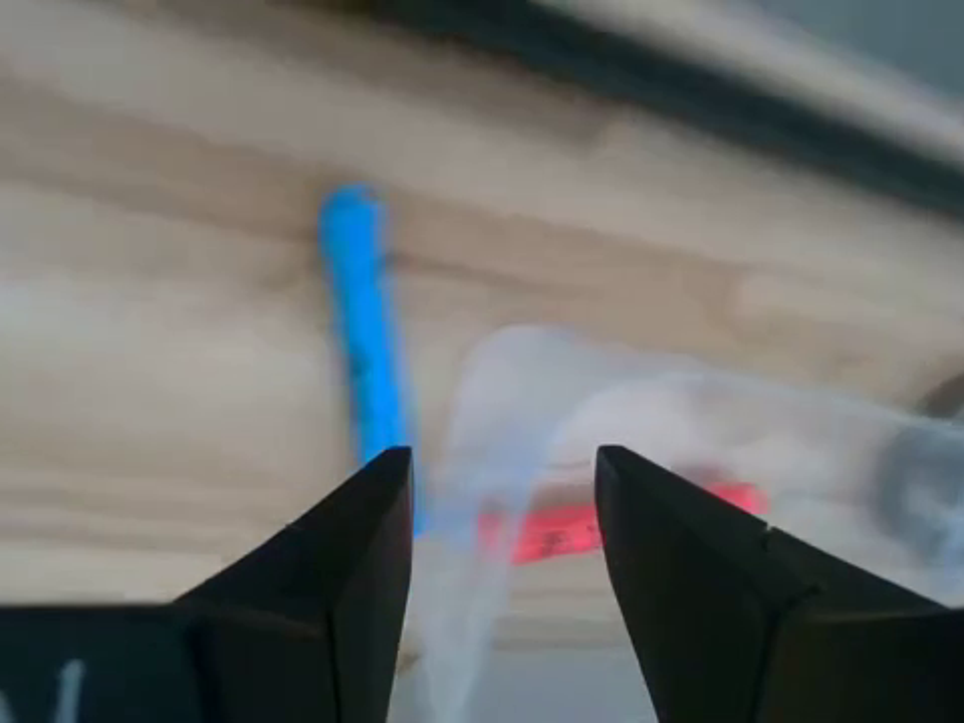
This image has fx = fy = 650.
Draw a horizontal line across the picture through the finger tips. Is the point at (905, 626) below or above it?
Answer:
below
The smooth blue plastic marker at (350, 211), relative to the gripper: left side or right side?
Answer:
left
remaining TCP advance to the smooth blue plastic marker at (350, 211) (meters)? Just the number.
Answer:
0.099
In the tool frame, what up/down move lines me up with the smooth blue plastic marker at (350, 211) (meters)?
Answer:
0.033 up
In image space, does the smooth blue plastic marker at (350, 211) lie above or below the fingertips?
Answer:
above
